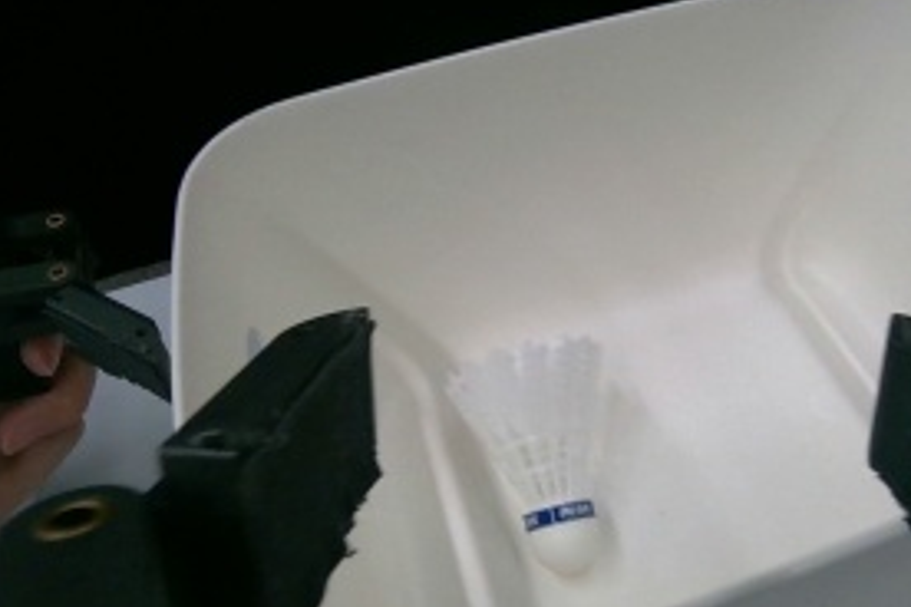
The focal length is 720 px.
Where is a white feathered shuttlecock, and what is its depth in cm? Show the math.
Location: (549, 443)
Edge pixels: (515, 349), (603, 526)
Size in the image = √((603 − 515)² + (526 − 349)²) = 198 px
Physical size ≈ 8.7 cm
Distance from the camera = focal length × physical size ÷ size in the image = 720 × 8.7 ÷ 198 = 31.6 cm
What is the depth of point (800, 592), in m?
0.138
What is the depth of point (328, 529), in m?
0.080
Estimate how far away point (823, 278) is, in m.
0.336
